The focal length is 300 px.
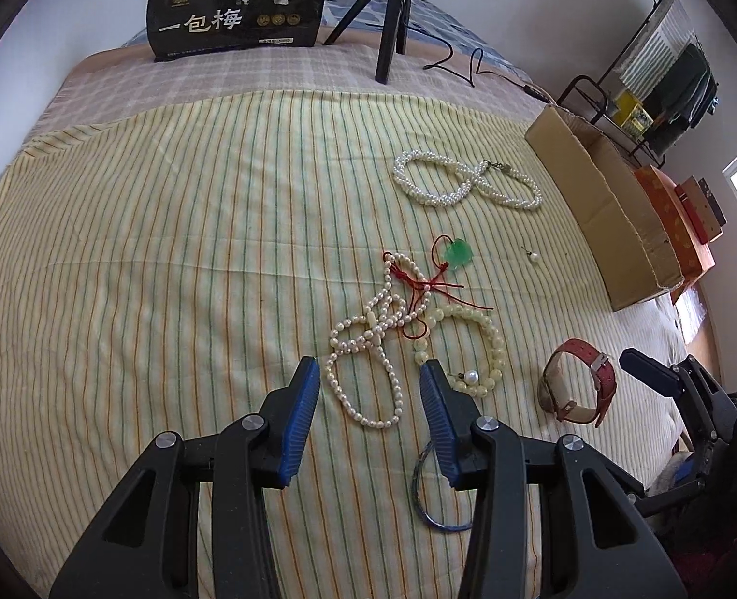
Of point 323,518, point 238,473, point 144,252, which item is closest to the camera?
point 238,473

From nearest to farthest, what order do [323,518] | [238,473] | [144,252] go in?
[238,473], [323,518], [144,252]

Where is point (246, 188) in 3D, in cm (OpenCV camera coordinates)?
(-8.1, -7.3, 17.6)

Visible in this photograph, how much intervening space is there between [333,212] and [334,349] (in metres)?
0.088

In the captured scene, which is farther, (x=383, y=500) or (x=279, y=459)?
(x=383, y=500)

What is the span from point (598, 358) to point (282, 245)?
204 mm

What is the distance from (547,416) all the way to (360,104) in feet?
1.028

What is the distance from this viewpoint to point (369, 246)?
7.19 inches

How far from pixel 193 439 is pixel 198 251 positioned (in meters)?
0.115

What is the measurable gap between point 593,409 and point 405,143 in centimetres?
25.3

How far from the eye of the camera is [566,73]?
1.284 meters

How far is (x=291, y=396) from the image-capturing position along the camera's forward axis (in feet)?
0.302

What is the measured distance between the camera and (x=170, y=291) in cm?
13.8

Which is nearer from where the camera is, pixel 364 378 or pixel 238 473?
pixel 238 473

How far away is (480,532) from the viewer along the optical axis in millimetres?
45

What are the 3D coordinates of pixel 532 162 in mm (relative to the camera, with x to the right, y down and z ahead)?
(196, -161, 288)

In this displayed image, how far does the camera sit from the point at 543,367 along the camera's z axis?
0.186 meters

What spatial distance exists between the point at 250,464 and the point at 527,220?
10.66 inches

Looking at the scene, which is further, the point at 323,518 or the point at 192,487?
the point at 323,518

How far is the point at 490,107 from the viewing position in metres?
0.332

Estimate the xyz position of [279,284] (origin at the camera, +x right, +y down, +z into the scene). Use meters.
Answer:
(-0.049, -0.008, 0.158)

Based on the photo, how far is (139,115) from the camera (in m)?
0.174

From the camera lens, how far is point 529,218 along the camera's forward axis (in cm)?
23.9
